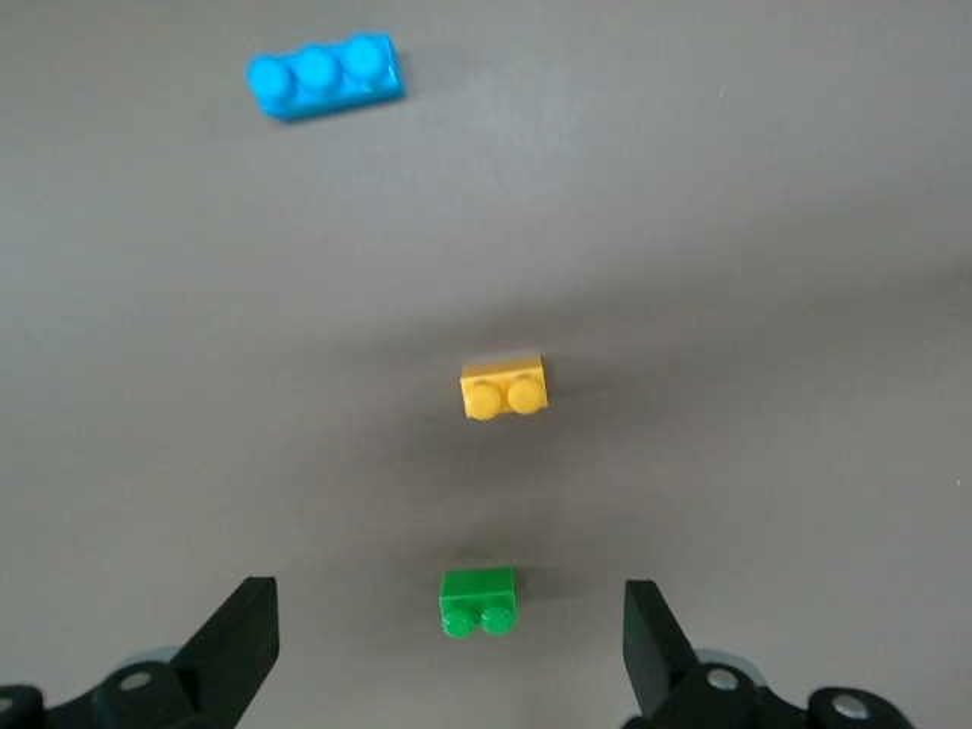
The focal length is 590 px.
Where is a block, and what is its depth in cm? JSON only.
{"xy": [319, 79], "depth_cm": 37.7}
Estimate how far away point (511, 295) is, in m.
0.46
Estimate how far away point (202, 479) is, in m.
0.50
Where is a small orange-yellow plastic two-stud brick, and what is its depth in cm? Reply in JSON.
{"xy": [511, 386], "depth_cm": 43.0}
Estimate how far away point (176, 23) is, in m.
0.41
